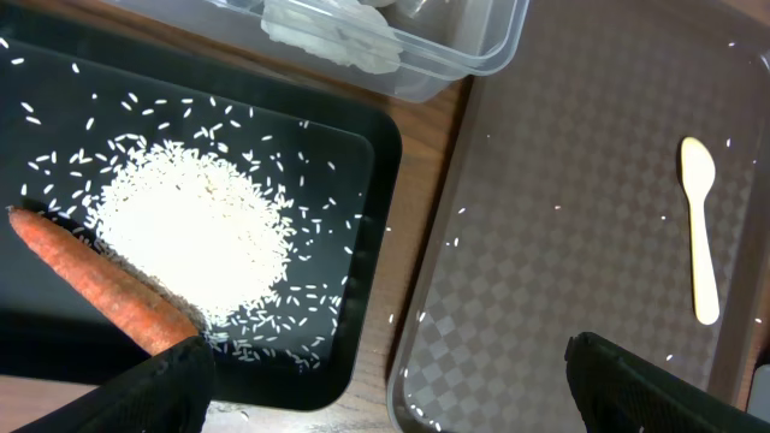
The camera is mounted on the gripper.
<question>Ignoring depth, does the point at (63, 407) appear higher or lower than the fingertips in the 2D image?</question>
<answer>lower</answer>
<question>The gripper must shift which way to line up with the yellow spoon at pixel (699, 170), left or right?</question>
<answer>right</answer>
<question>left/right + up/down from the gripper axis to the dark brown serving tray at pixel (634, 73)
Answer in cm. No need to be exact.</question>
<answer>right 21; up 4</answer>
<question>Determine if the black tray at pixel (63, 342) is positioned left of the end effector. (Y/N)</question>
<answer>Y</answer>
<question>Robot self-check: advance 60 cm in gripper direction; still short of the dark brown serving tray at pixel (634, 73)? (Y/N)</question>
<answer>N</answer>
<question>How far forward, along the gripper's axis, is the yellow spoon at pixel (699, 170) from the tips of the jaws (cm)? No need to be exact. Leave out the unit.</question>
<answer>25</answer>
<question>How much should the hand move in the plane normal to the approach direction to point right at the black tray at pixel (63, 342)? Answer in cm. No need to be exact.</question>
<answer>left 20; down 10</answer>
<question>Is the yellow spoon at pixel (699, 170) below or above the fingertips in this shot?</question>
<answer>above</answer>
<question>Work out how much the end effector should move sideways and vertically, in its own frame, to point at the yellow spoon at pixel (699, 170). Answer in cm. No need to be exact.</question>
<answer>right 27; down 4</answer>
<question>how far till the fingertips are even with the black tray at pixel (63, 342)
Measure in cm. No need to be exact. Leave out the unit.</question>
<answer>11</answer>
